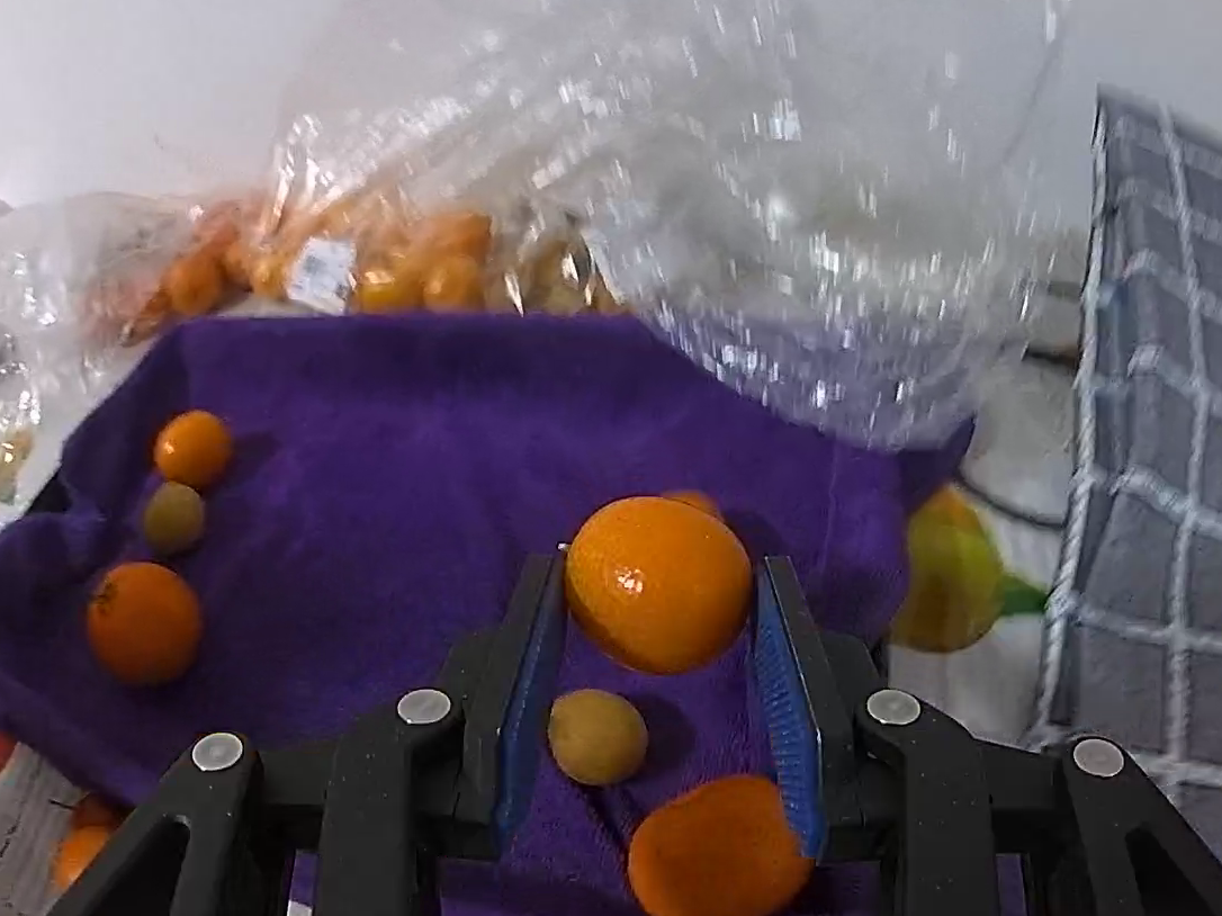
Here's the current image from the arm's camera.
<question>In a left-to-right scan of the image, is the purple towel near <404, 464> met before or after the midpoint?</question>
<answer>before</answer>
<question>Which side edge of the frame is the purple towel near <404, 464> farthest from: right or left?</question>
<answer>right</answer>
